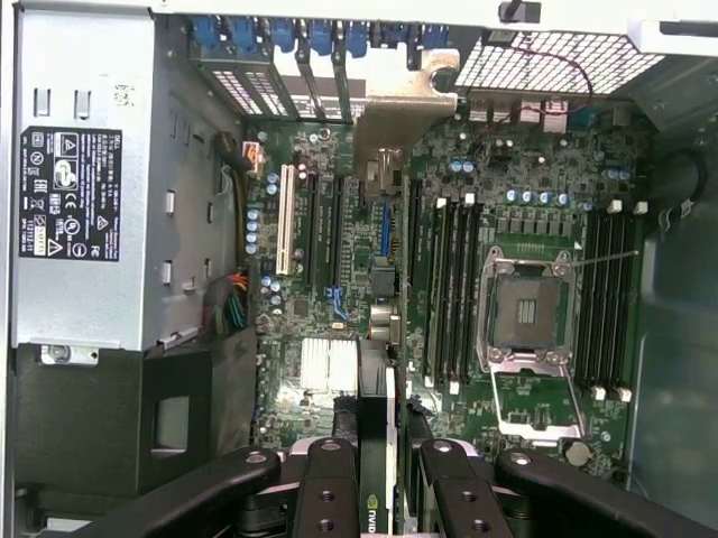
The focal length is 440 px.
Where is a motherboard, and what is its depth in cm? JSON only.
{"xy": [507, 240], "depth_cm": 35.4}
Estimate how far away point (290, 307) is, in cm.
36.0
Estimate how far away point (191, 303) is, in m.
0.277
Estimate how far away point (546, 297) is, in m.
0.354
